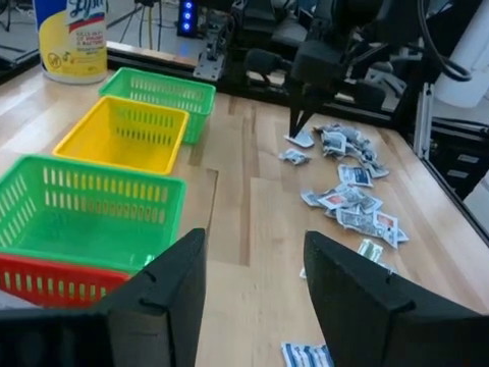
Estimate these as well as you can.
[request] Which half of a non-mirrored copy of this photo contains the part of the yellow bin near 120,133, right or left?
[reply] left
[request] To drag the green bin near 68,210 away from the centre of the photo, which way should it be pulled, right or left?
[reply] left
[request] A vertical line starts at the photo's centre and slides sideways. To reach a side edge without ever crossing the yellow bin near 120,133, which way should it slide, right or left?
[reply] right
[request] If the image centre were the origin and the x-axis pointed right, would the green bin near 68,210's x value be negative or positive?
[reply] negative
